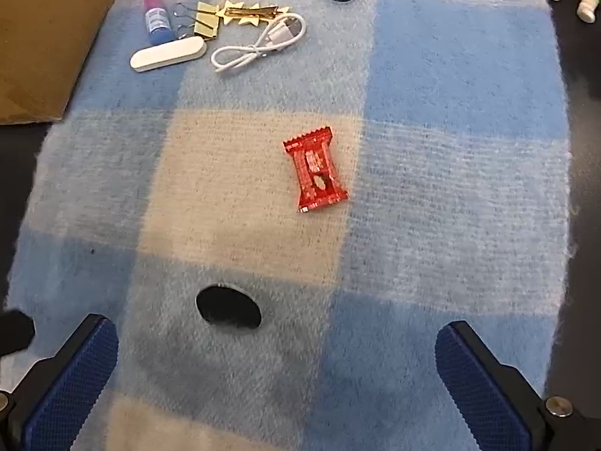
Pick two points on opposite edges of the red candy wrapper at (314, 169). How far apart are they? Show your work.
Actual span ≈ 4.4 cm
Opposite edges: (305, 134), (324, 206)
Span in pixels = √((324 - 305)² + (206 - 134)²) = 74 px
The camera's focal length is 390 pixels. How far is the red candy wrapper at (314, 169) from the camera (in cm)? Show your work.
Depth = focal length · actual span / span in pixels = 390 · 4.4 / 74 = 23.2 cm
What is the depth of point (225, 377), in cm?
21.7
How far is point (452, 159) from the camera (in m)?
0.21
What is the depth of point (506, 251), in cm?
19.2
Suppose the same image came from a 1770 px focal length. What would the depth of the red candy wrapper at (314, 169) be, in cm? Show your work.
Depth = focal length · actual span / span in pixels = 1770 · 4.4 / 74 = 105.2 cm
